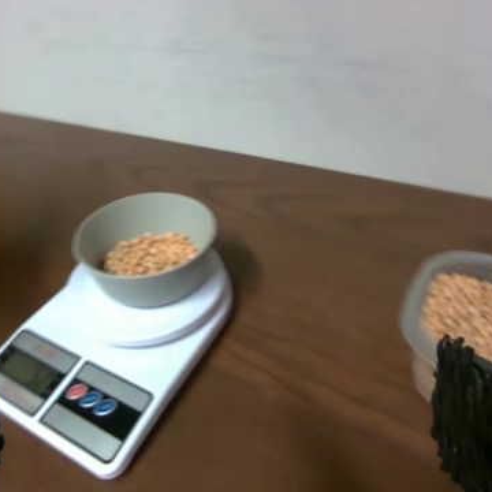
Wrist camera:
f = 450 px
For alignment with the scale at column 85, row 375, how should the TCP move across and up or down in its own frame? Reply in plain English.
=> The alignment correction needed for the scale at column 85, row 375 in the tool frame is 3.5 inches left and 6.5 inches down.
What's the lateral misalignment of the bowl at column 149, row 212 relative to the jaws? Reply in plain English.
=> To be in line with the bowl at column 149, row 212, the fingertips should slide 1.9 inches left.
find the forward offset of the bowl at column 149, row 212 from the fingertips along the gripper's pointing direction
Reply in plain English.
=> Looking down the gripper's axis, the fingertips are behind the bowl at column 149, row 212 by 13.0 inches.
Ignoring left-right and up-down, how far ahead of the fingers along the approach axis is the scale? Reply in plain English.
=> Moving straight along its axis, the tool tip reaches the level of the scale after 7.9 inches.
